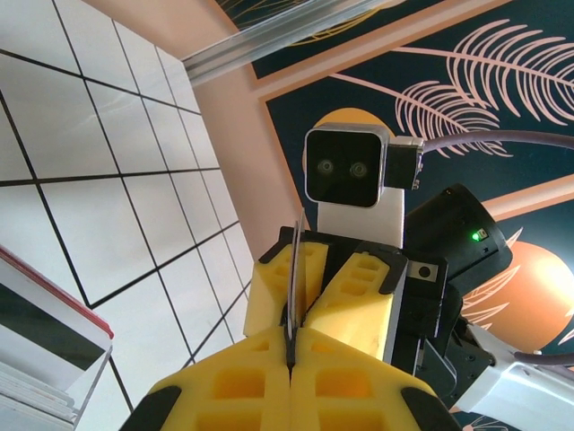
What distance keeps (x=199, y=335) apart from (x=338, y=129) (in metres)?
0.304

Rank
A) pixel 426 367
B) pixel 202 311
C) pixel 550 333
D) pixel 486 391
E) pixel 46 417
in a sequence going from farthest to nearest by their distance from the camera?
pixel 550 333 → pixel 202 311 → pixel 486 391 → pixel 426 367 → pixel 46 417

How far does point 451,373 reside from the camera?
259 mm

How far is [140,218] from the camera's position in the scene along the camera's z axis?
36.1cm

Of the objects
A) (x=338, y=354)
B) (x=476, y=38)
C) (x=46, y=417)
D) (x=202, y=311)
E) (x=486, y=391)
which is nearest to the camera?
(x=338, y=354)

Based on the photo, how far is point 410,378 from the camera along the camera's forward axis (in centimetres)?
6.5

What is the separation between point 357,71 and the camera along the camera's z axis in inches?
25.18

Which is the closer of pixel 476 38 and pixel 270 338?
pixel 270 338

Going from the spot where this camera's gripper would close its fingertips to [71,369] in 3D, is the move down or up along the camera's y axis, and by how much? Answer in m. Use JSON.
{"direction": "down", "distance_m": 0.038}

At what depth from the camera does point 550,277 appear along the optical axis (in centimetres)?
63.8

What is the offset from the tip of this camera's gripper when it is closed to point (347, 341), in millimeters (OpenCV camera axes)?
(21, 10, 33)

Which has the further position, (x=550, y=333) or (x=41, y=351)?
(x=550, y=333)

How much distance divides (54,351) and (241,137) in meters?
0.573

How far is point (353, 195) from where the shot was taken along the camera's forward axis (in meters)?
0.194

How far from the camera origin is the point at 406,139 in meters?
0.193

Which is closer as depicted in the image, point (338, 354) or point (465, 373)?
point (338, 354)

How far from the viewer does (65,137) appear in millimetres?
295

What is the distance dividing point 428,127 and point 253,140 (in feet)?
1.061

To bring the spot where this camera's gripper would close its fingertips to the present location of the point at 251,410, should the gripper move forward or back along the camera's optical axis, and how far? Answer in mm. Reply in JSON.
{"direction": "back", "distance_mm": 37}

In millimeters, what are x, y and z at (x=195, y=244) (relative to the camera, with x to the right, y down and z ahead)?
(-116, 35, 458)

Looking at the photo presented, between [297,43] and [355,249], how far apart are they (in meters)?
0.575

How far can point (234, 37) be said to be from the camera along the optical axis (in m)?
0.629

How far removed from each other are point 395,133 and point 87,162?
0.512 meters

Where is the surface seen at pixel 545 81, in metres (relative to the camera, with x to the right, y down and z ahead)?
(0.437, -0.228, 0.589)

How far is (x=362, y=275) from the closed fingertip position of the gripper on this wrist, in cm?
6.8

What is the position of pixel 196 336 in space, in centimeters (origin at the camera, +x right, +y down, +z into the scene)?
(-9.8, 13.1, 39.2)

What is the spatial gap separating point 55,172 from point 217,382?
0.888 ft
